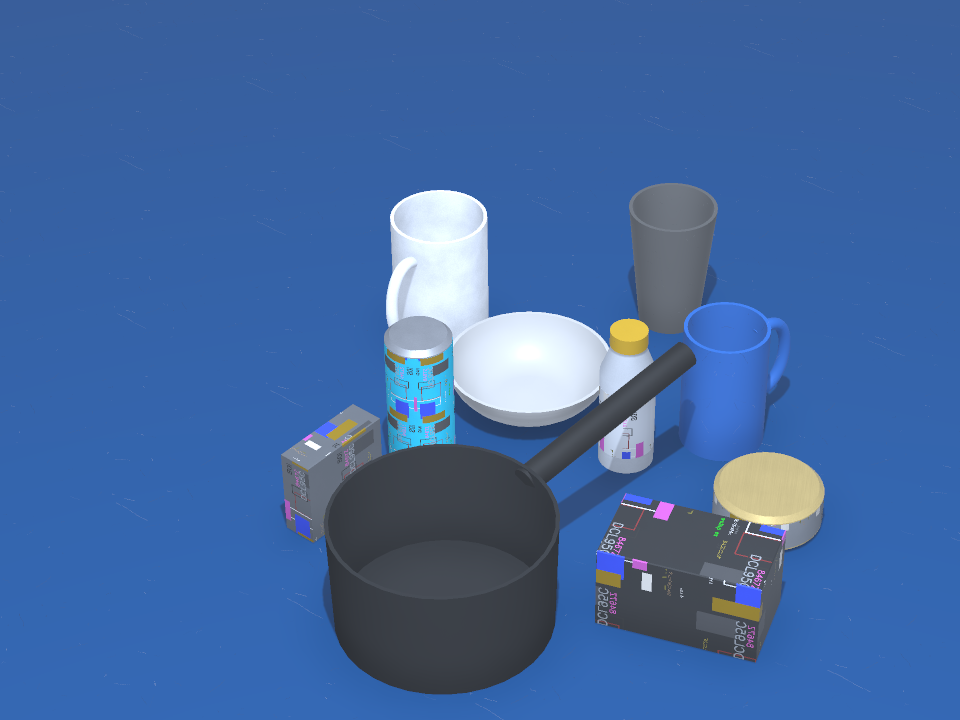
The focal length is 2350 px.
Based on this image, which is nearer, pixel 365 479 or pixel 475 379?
pixel 365 479

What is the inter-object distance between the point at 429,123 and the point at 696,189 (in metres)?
0.395

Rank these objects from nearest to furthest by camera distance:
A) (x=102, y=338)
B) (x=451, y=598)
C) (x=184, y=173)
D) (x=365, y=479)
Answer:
(x=451, y=598) → (x=365, y=479) → (x=102, y=338) → (x=184, y=173)

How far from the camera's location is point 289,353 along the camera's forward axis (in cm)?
200.9

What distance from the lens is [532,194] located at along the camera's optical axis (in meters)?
2.201

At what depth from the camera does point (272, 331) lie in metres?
2.035

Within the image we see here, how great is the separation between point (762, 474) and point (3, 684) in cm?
59.3

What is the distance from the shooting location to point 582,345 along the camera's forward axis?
1.970 meters

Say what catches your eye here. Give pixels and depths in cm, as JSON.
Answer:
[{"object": "box", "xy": [326, 466], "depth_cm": 178.7}, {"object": "mug", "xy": [728, 379], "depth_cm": 183.7}]

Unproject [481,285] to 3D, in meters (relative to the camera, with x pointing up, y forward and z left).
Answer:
(0.063, 1.987, -0.001)

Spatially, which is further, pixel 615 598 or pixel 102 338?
pixel 102 338

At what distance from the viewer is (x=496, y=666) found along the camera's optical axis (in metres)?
1.679

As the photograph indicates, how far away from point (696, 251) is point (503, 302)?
19.2 centimetres

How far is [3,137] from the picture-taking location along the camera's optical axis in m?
2.295

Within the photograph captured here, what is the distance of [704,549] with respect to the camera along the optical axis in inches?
66.77

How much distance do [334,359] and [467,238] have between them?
0.532ft

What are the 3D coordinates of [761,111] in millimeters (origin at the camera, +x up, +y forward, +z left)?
(244, 2314, -277)

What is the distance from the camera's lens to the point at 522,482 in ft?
5.725
